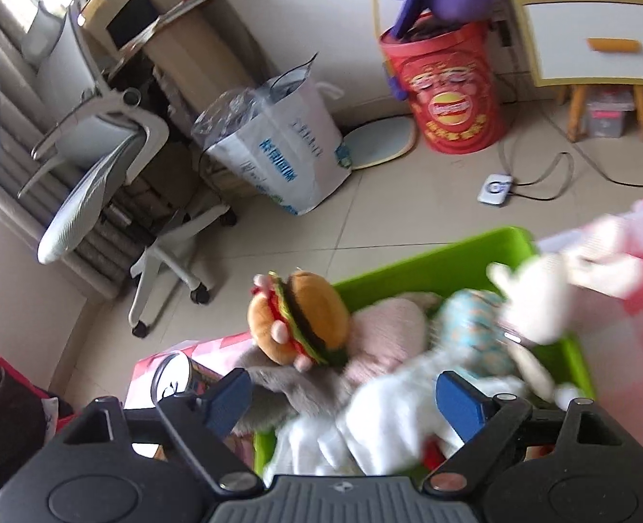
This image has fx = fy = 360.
The green bin near (436, 266) lies at roughly 11.5 inches from the camera.
The z-distance from the camera to the burger plush near (303, 322) is 10.1 inches.
Measured from the camera, the office chair near (113, 171) is 33.1 inches away.
Seen from the camera, of the blue dress near (493, 327) and the tall can near (172, 381) the further one is the tall can.
Relative to the camera, the spot at (566, 347) sits at a depth of 7.3 inches.
Comparing the spot at (570, 285) with the spot at (57, 209), the object at greater depth is the spot at (57, 209).
The camera is separated from the grey plush near (286, 386) by 9.5 inches.
